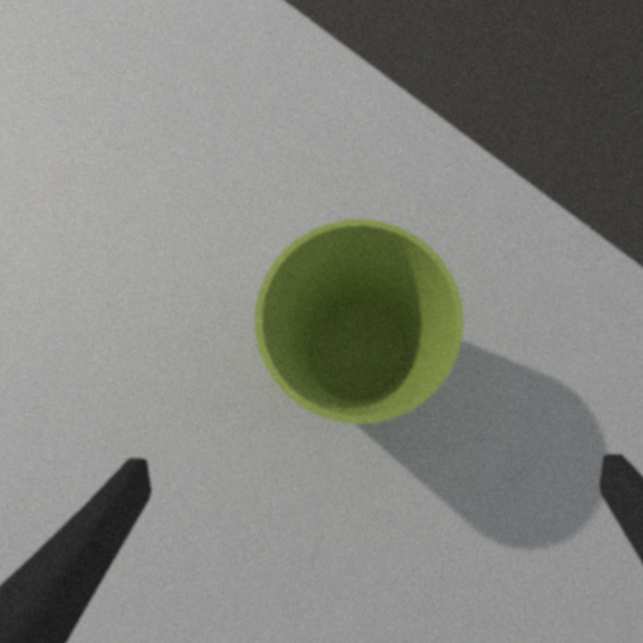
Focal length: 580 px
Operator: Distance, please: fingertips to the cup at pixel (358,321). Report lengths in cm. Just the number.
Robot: 19.3
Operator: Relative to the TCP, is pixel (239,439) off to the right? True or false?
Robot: False
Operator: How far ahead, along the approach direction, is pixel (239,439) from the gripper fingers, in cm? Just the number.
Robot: 15.5
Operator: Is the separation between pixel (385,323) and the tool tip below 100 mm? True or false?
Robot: False
